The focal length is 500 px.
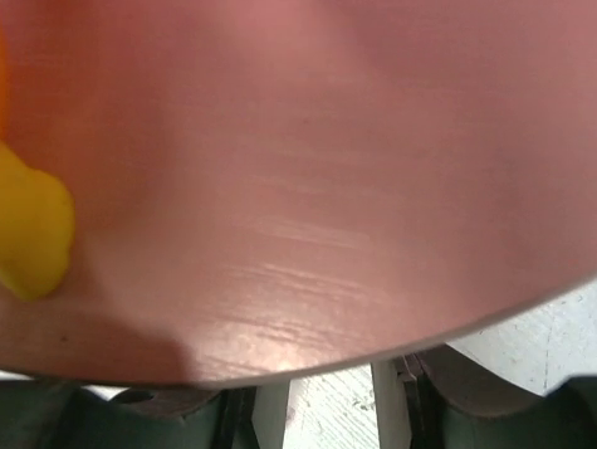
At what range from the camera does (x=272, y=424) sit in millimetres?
129

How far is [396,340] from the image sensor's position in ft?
0.13

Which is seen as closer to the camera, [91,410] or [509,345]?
[91,410]

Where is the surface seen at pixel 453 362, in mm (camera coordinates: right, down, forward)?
(30, 27, 93)

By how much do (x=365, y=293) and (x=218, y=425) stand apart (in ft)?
0.12

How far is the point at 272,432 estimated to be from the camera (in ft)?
0.42

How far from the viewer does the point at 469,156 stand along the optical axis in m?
0.04

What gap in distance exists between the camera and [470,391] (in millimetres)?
77

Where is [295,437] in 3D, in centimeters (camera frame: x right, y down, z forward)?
(-0.1, 10.1, 23.5)

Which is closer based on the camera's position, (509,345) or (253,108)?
(253,108)

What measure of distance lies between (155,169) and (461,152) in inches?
1.15

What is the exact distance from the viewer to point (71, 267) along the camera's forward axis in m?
0.05

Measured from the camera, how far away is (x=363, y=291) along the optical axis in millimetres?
42

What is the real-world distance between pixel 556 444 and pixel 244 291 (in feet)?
0.10

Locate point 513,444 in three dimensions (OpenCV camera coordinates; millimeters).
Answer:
(20, 20, 43)

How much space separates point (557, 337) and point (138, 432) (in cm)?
20.7

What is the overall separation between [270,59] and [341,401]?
8.24 inches

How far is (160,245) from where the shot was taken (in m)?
0.05

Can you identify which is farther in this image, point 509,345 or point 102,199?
point 509,345

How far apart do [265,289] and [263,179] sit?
0.033 ft

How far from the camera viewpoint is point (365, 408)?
227 mm
